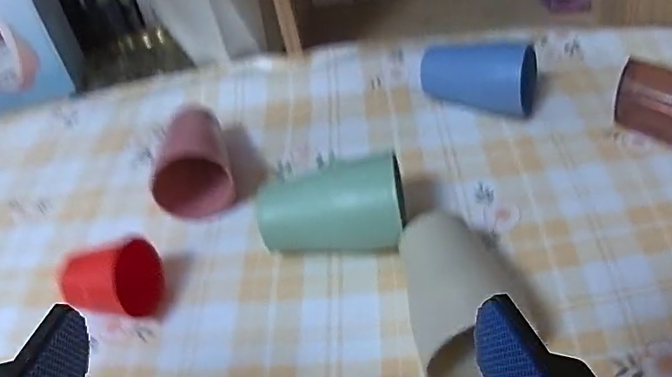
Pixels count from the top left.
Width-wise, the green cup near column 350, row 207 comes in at 6.1 cm.
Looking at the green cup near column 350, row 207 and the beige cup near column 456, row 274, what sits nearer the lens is the beige cup.
